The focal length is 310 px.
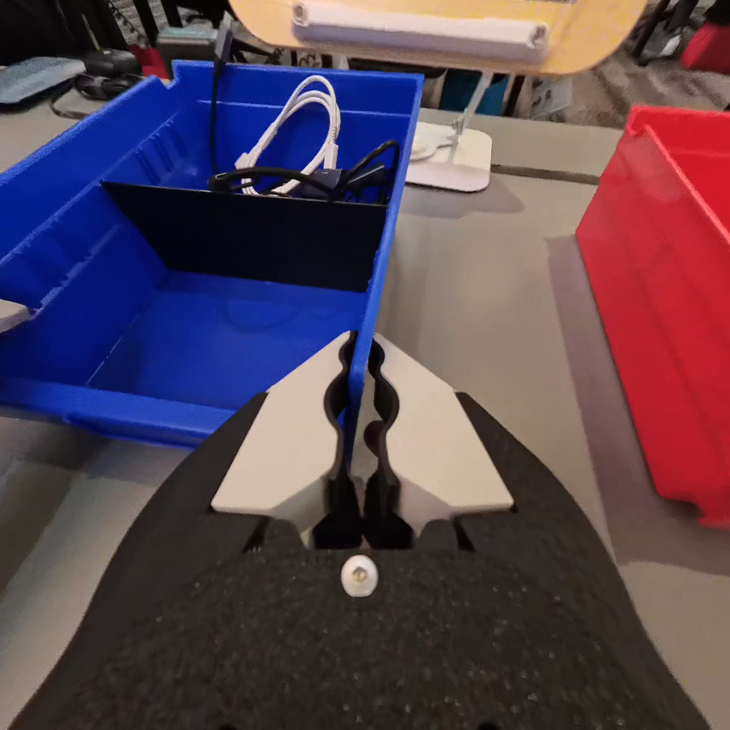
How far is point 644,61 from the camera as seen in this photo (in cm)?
278.7

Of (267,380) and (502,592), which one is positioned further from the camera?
(267,380)

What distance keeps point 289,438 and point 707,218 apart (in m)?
0.24

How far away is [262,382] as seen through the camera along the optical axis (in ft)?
0.70

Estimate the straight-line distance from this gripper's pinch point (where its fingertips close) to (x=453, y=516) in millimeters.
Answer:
103

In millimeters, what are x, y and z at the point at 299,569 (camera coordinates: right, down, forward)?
(-11, 34, 50)

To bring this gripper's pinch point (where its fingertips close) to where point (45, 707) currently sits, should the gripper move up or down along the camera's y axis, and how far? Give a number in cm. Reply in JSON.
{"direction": "down", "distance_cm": 6.0}

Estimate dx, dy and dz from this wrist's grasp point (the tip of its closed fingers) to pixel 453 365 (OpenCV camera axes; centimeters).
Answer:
(6.8, 1.5, 7.9)

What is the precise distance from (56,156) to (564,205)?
1.475ft

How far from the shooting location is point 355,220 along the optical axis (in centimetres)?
19.6

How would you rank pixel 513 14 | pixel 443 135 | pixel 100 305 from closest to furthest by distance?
pixel 100 305 < pixel 513 14 < pixel 443 135

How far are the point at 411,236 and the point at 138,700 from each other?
0.34 metres

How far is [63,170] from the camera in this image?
7.34 inches

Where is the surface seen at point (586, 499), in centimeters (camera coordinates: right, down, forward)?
(13.2, 8.0, 18.3)

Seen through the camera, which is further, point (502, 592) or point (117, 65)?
point (117, 65)

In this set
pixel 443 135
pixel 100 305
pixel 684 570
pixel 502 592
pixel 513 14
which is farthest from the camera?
pixel 443 135

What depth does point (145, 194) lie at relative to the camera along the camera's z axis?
20.4 centimetres

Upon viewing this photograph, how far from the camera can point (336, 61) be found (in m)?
0.30

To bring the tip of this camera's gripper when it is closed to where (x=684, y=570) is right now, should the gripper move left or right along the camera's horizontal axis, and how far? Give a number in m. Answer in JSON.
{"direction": "right", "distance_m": 0.172}

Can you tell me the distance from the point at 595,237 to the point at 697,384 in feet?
0.57

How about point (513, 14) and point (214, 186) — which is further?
point (513, 14)

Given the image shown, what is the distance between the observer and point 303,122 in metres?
0.27

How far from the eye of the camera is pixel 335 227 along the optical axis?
0.666 feet

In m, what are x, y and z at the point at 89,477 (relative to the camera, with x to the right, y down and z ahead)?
(-0.164, 0.067, 0.182)

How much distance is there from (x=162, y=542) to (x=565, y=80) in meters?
2.42

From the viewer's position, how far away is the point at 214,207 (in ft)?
0.67

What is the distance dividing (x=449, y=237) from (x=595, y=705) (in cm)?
33.1
